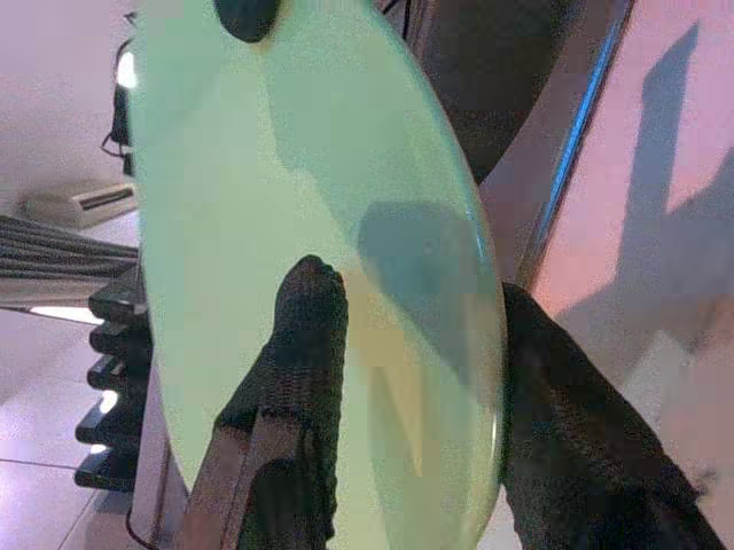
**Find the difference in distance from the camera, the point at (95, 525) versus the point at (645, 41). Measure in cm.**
roughly 66.3 cm

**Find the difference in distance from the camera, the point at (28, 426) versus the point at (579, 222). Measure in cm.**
roughly 81.7 cm

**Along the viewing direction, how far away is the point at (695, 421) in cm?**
roughly 11.3 cm

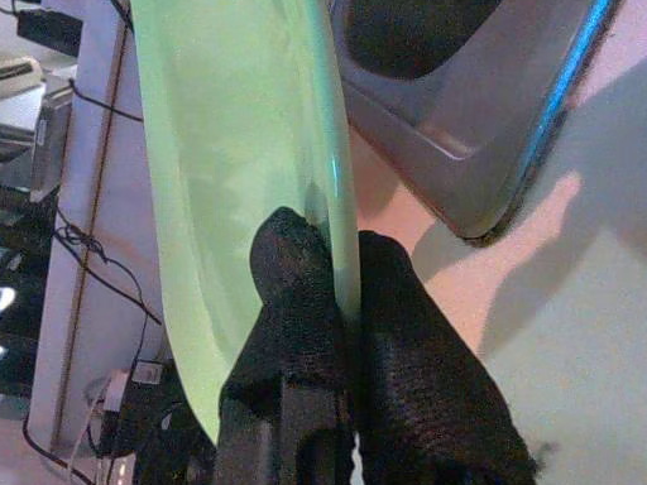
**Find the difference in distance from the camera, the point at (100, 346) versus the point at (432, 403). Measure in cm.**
roughly 64.7 cm

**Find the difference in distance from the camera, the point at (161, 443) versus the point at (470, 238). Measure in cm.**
roughly 45.2 cm

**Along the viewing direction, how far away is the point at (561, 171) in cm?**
roughly 13.4 cm

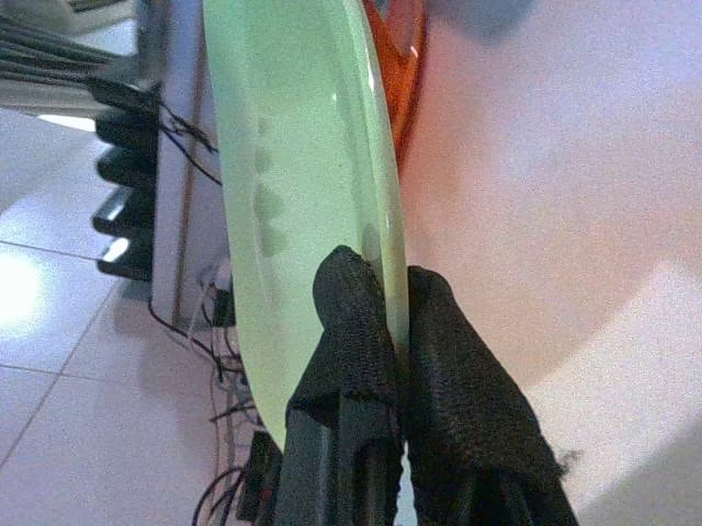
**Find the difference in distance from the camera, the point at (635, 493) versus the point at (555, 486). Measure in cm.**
roughly 5.8 cm

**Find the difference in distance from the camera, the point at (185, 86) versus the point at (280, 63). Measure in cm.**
roughly 38.7 cm

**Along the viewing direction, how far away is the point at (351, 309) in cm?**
roughly 7.5 cm

